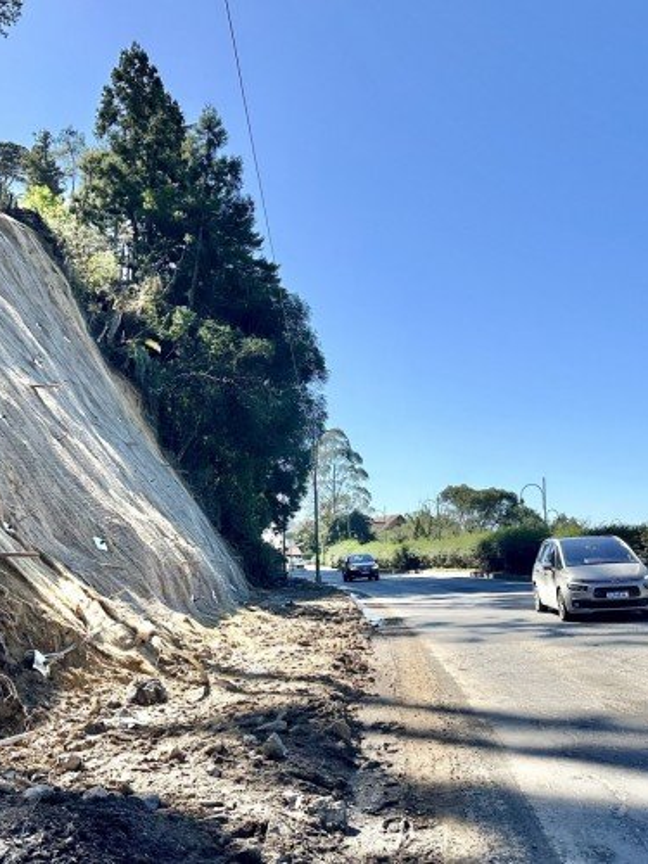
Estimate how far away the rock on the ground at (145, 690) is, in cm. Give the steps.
Opposite edges: (127, 693), (167, 693)
Actual size ≈ 35.6 cm
Size in the image = 167 - 127 = 40 px
Focal length ≈ 860 px
Distance from the camera = focal length × actual size / size in the image = 860 × 35.6 / 40 = 765.4 cm
